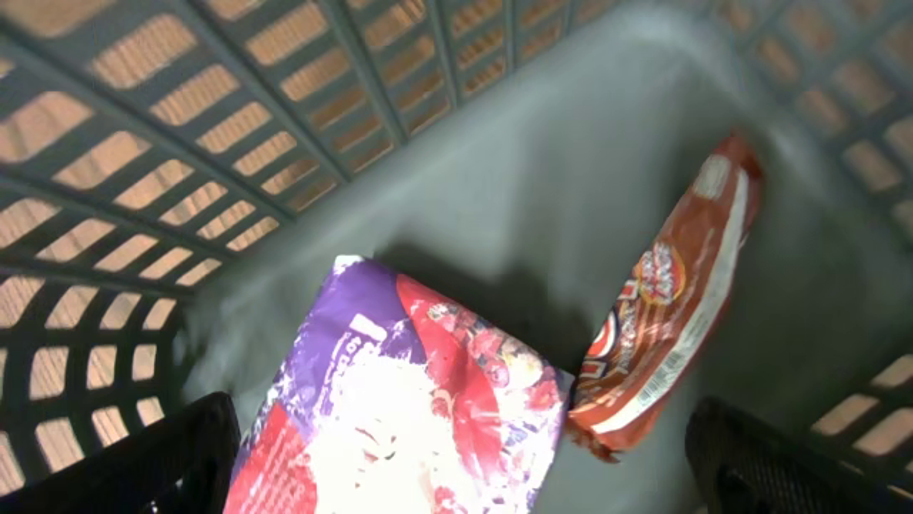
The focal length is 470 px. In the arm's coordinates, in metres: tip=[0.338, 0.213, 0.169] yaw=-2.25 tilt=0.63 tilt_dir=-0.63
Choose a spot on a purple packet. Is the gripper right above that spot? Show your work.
Purple packet: pixel (400, 407)
Spot straight below the gripper: (466, 380)
Offset right in the picture ≈ -0.026 m
Offset up in the picture ≈ -0.011 m
Picture right, in the arm's axes = (cos(yaw), sin(yaw)) = (cos(-2.25), sin(-2.25)) = (-0.628, -0.778)
Picture up, in the arm's axes = (-sin(yaw), cos(yaw)) = (0.778, -0.628)
Move = offset right × picture right + offset up × picture up = -0.026 × (-0.628, -0.778) + (-0.011) × (0.778, -0.628) = (0.008, 0.027) m
Target = tip + move = (0.338, 0.213) + (0.008, 0.027) = (0.346, 0.240) m
Distance to move = √(0.008² + 0.027²) = 0.028 m
Lined up (within 0.02 m)? 0.028 ≥ 0.02, so no
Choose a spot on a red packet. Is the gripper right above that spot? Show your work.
Red packet: pixel (672, 336)
Spot straight below the gripper: (466, 380)
Offset right in the picture ≈ 0.097 m
Offset up in the picture ≈ 0.018 m
Picture right, in the arm's axes = (cos(yaw), sin(yaw)) = (cos(-2.25), sin(-2.25)) = (-0.628, -0.778)
Picture up, in the arm's axes = (-sin(yaw), cos(yaw)) = (0.778, -0.628)
Move = offset right × picture right + offset up × picture up = 0.097 × (-0.628, -0.778) + 0.018 × (0.778, -0.628) = (-0.047, -0.087) m
Target = tip + move = (0.338, 0.213) + (-0.047, -0.087) = (0.291, 0.126) m
Distance to move = √((-0.047)² + (-0.087)²) = 0.099 m
Lined up (within 0.02 m)? 0.099 ≥ 0.02, so no
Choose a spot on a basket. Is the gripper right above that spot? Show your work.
Basket: pixel (284, 156)
Spot straight below the gripper: (466, 380)
Offset right in the picture ≈ -0.079 m
Offset up in the picture ≈ 0.093 m
Picture right, in the arm's axes = (cos(yaw), sin(yaw)) = (cos(-2.25), sin(-2.25)) = (-0.628, -0.778)
Picture up, in the arm's axes = (-sin(yaw), cos(yaw)) = (0.778, -0.628)
Move = offset right × picture right + offset up × picture up = -0.079 × (-0.628, -0.778) + 0.093 × (0.778, -0.628) = (0.122, 0.003) m
Target = tip + move = (0.338, 0.213) + (0.122, 0.003) = (0.460, 0.216) m
Distance to move = √(0.122² + 0.003²) = 0.122 m
Lined up (within 0.02 m)? 0.122 ≥ 0.02, so no
